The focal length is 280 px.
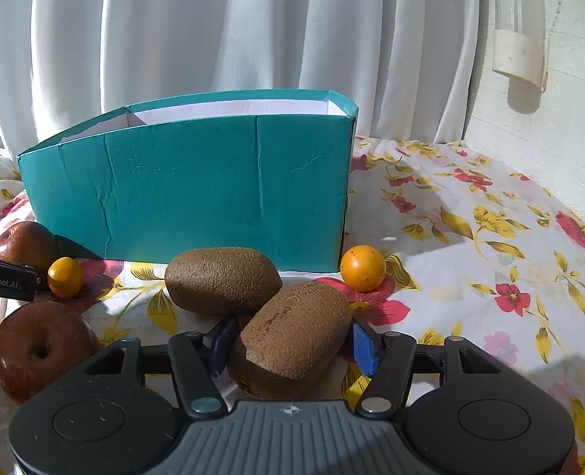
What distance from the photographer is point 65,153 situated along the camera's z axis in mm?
153

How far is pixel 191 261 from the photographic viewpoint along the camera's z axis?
0.15 m

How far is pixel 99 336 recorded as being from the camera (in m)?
0.15

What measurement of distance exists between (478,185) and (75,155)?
477mm

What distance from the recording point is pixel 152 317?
0.16m

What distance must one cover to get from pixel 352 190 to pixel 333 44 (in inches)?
11.29

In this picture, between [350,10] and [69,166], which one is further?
[350,10]

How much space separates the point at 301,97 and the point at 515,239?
0.29 m

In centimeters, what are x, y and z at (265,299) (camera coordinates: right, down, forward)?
(-1.4, 3.1, 14.4)

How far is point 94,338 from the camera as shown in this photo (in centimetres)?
11.4

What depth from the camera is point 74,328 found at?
0.343 feet

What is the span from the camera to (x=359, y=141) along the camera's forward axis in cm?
49.3

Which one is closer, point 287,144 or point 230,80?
point 287,144

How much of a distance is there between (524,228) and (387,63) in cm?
36.1

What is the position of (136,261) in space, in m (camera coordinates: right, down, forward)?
(-0.124, 0.018, 0.206)

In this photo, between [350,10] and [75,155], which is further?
[350,10]

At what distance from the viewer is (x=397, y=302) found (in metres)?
0.18
